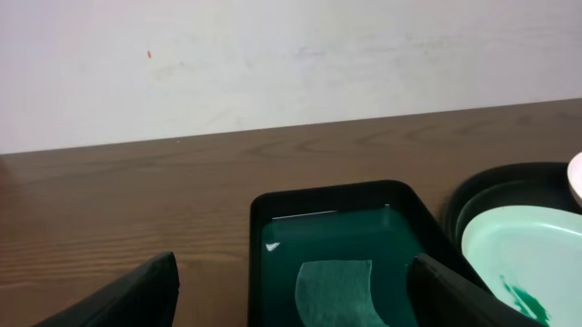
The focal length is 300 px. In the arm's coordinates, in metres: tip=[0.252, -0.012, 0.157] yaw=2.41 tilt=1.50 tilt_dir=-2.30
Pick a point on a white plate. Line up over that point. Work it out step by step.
White plate: at (522, 239)
Spot straight below the gripper: below the picture
Offset right in the picture ≈ 0.233 m
Offset up in the picture ≈ 0.162 m
Picture right, in the arm's axes = (cos(yaw), sin(yaw)) = (cos(2.41), sin(2.41)) = (-0.744, 0.668)
Picture up, in the arm's axes = (-sin(yaw), cos(yaw)) = (-0.668, -0.744)
Move = offset right · picture right + offset up · picture up = 0.233 · (-0.744, 0.668) + 0.162 · (-0.668, -0.744) = (-0.282, 0.035) m
Goal = tip + move = (0.252, -0.012) + (-0.282, 0.035) = (-0.030, 0.023) m
Distance to move = √((-0.282)² + 0.035²) = 0.284 m
Lined up before the move (within 0.02 m)? 0.284 ≥ 0.02, so no
